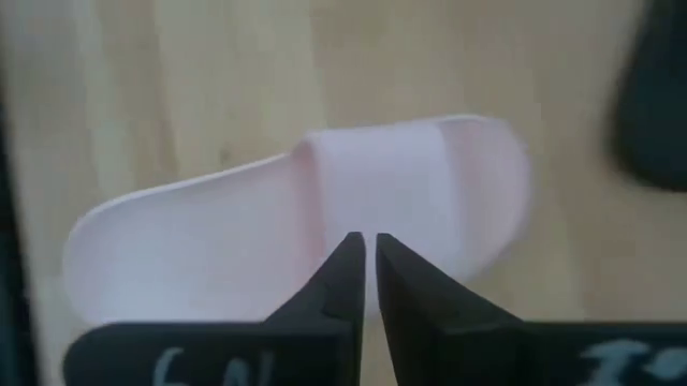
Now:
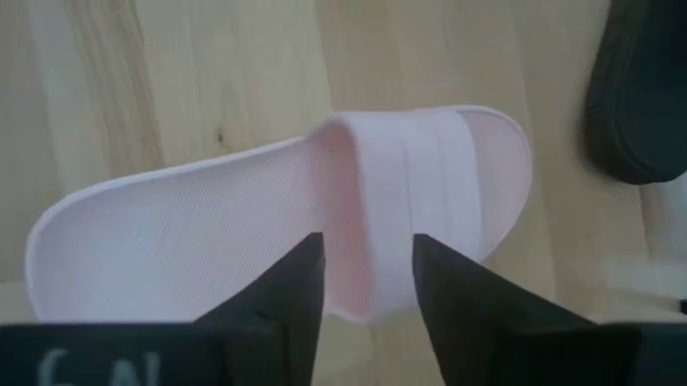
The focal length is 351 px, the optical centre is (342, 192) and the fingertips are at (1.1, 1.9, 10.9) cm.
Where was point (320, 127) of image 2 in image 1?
[299, 145]
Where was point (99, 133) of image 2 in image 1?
[130, 149]
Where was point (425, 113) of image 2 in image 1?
[400, 127]
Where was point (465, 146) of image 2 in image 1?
[440, 156]
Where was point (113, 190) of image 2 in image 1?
[130, 201]
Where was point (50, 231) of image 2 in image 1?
[81, 237]
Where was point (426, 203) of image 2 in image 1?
[394, 211]
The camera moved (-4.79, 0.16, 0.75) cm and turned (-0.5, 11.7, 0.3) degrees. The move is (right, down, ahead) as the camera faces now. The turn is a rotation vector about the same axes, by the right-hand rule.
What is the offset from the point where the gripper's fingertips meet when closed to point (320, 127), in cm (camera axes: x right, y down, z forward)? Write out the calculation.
Match in image 1: (299, 145)
Lens distortion: small
Corrected for the turn = (299, 145) rotated by (0.5, -11.7, -0.3) degrees = (223, 140)
Disparity in x = 223 − 320 = -97 px
Pixels from centre = 223 − 342 = -119 px
Depth = (focal length × move right − pixels from centre × move ahead) ÷ disparity = (351 × (-4.79) − (-119) × 0.75) ÷ (-97) = (-1681.29 − (-89.25)) ÷ (-97) = -1592.04 ÷ (-97) = 16.4 cm
Right of the camera = (x − centre x) × depth ÷ focal length = (320 − 342) × 16.4 ÷ 351 = -1.0 cm
Down from the camera = (y − centre y) × depth ÷ focal length = (127 − 192) × 16.4 ÷ 351 = -3.0 cm
From the fingertips = (right, down, depth) − fingertips = (-1.0, -3.0, 16.4) − (1.1, 1.9, 10.9) = (-2.1, -4.9, 5.5) cm
Between the fingers? no
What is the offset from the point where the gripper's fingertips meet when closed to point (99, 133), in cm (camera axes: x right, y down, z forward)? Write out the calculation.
Match in image 1: (130, 149)
Lens distortion: small
Corrected for the turn = (130, 149) rotated by (0.5, -11.7, -0.3) degrees = (16, 140)
Disparity in x = 16 − 99 = -83 px
Pixels from centre = 16 − 342 = -326 px
Depth = (focal length × move right − pixels from centre × move ahead) ÷ disparity = (351 × (-4.79) − (-326) × 0.75) ÷ (-83) = (-1681.29 − (-244.5)) ÷ (-83) = -1436.79 ÷ (-83) = 17.3 cm
Right of the camera = (x − centre x) × depth ÷ focal length = (99 − 342) × 17.3 ÷ 351 = -12.0 cm
Down from the camera = (y − centre y) × depth ÷ focal length = (133 − 192) × 17.3 ÷ 351 = -2.9 cm
From the fingertips = (right, down, depth) − fingertips = (-12.0, -2.9, 17.3) − (1.1, 1.9, 10.9) = (-13.1, -4.8, 6.4) cm
Between the fingers? no
